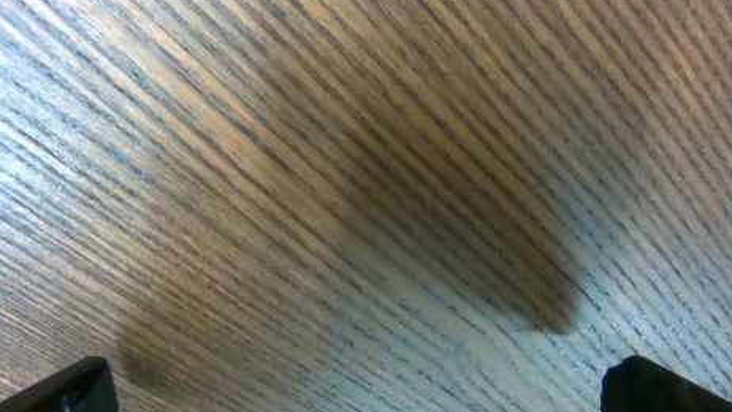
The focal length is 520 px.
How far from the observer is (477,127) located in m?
0.09

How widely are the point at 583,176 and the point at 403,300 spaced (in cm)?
4.1

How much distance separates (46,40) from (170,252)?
4.0 centimetres

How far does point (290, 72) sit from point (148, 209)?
3.6 cm

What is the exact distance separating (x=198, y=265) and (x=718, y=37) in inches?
3.95

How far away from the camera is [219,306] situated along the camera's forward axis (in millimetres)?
101

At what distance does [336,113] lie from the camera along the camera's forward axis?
0.09 metres

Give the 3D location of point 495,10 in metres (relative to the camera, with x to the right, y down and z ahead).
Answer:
(0.021, -0.031, 0.082)

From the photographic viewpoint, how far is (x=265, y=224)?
95mm

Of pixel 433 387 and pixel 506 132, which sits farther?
pixel 433 387

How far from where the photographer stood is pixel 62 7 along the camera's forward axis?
3.09 inches

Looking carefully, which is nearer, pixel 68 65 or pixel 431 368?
pixel 68 65

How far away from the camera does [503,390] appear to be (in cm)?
11.3

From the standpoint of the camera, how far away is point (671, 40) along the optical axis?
3.36 inches

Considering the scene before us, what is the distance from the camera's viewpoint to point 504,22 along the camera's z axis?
0.271 ft

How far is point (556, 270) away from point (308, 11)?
6.7 centimetres

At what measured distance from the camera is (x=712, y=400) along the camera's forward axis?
0.241 feet

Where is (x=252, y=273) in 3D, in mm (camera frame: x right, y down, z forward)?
(-22, 13, 98)

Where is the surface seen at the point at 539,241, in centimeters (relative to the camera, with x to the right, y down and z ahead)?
(3.3, 0.7, 9.9)

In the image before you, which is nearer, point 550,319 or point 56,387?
point 56,387
